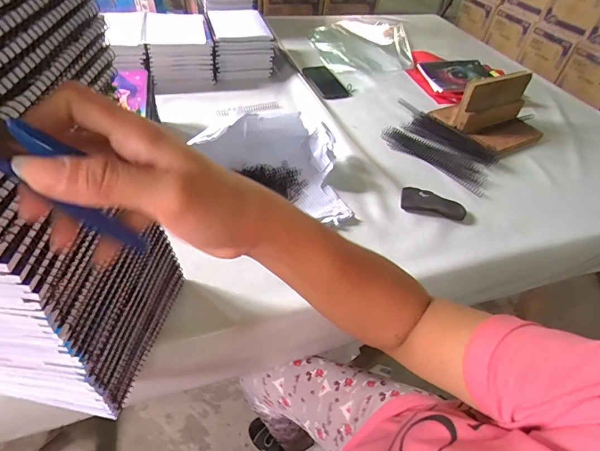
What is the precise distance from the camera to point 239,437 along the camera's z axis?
1098mm

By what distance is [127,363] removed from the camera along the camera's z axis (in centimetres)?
40.6

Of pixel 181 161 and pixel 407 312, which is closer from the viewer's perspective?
pixel 181 161

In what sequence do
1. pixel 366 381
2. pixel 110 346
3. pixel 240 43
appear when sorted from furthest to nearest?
pixel 240 43 > pixel 366 381 > pixel 110 346

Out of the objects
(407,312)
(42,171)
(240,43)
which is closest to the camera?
(42,171)

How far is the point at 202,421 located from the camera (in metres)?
1.128

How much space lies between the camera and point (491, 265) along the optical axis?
2.056 feet

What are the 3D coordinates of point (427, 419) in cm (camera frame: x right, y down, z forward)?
(10.1, 15.3, 29.1)

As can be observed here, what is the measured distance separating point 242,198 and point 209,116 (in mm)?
731

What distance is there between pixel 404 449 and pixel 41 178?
0.294m

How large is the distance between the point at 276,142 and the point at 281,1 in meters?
1.404

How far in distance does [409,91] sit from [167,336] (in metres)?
0.889

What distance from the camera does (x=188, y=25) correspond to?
3.063 ft

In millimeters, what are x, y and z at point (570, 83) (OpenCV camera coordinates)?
(1320, -692, 1795)

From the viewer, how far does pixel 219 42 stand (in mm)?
920

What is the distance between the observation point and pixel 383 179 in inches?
29.09

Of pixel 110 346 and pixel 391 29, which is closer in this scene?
pixel 110 346

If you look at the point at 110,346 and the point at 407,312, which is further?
the point at 110,346

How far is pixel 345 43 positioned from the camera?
123.6 centimetres

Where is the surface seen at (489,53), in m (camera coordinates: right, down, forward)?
(0.679, -0.615, 1.316)

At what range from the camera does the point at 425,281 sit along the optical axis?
23.94 inches

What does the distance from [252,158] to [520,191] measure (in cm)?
55.0

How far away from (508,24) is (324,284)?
2.382 m
